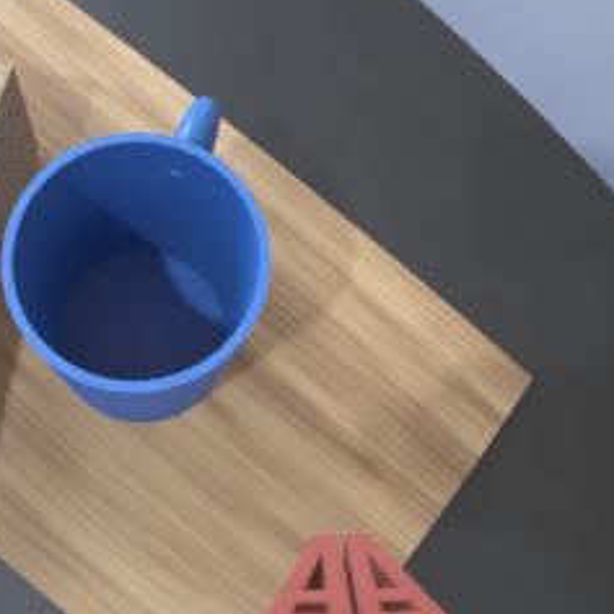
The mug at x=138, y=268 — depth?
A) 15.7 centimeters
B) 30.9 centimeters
B)

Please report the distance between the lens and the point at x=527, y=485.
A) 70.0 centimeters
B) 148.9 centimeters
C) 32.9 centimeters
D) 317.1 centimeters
C)

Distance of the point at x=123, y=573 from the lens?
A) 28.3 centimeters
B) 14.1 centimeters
A)

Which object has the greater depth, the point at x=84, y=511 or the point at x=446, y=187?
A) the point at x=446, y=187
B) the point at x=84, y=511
A)

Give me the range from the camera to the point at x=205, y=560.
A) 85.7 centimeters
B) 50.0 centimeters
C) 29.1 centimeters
C)

